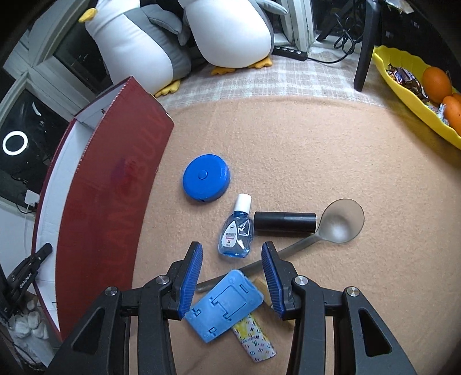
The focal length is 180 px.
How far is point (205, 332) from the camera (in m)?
0.13
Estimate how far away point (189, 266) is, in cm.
8.9
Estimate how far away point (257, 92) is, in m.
0.21
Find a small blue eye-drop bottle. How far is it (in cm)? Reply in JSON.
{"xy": [236, 237], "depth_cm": 13.8}
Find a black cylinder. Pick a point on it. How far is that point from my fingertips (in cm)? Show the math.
Where the fingertips would meet: at (232, 249), depth ≈ 12.9 cm
Black cylinder: at (266, 221), depth ≈ 14.1 cm
Forward = object depth − fingertip depth = 14.1 − 12.9 = 1.2 cm
Right of the fingertips ≈ 2.7 cm
Down from the fingertips ≈ -1.9 cm
Straight-line distance = √(forward² + right² + down²) = √(1.2² + 2.7² + (-1.9)²) = 3.5 cm
